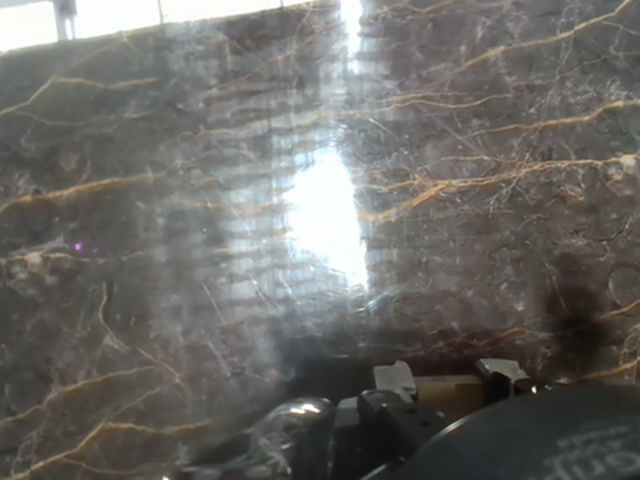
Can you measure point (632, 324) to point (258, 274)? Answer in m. Around 0.162 metres.
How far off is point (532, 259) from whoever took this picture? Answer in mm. I'd estimate 257 millimetres.
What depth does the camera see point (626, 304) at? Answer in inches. Depth: 10.1 inches.
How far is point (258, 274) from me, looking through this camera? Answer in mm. Looks like 256 millimetres.
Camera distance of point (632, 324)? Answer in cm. Around 25.5 centimetres.
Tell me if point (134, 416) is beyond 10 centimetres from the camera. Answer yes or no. yes
